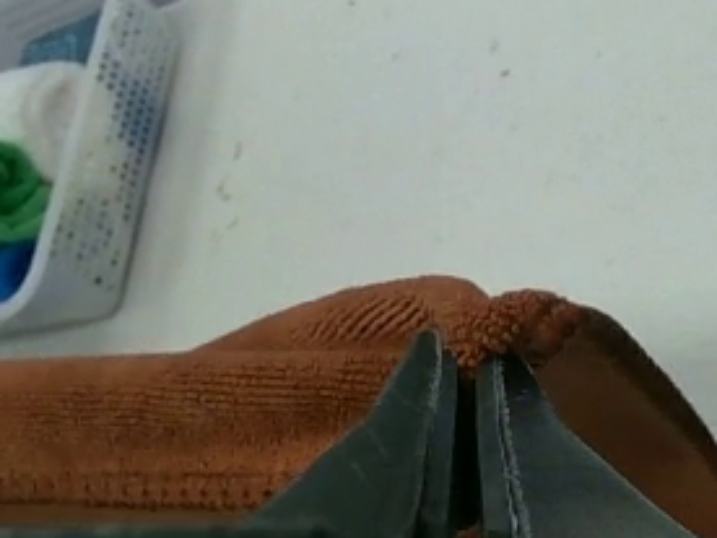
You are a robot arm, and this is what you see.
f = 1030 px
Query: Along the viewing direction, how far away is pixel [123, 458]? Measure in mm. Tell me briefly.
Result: About 185 mm from the camera.
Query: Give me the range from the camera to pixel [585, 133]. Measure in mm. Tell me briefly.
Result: It's about 635 mm away.
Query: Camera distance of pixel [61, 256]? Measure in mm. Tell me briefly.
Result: Its depth is about 796 mm.
